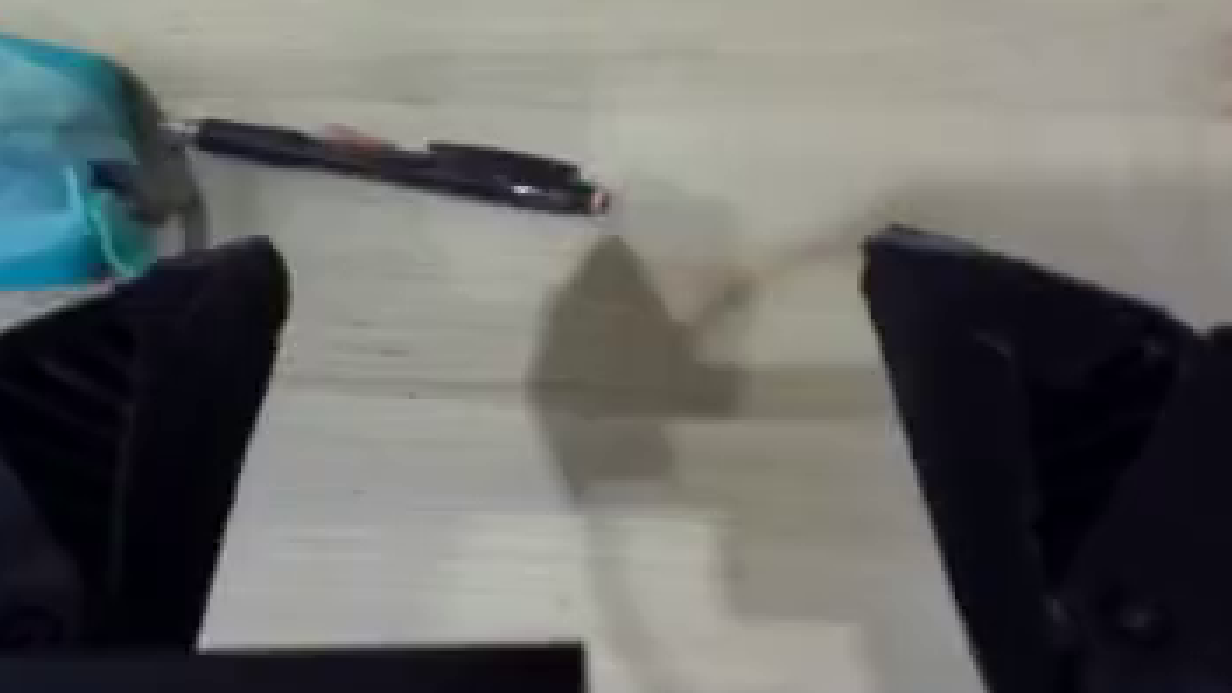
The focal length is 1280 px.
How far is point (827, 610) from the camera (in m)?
0.36
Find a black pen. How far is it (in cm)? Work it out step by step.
Location: (530, 180)
Opposite edges: (177, 122), (608, 194)
Size in pixels = sqrt((608 - 177)**2 + (194 - 122)**2) = 437 px
Actual size ~ 14.1 cm
Distance = focal length * actual size / size in pixels = 1280 * 14.1 / 437 = 41.3 cm
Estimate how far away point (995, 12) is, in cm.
37.1
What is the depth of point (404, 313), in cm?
39.2
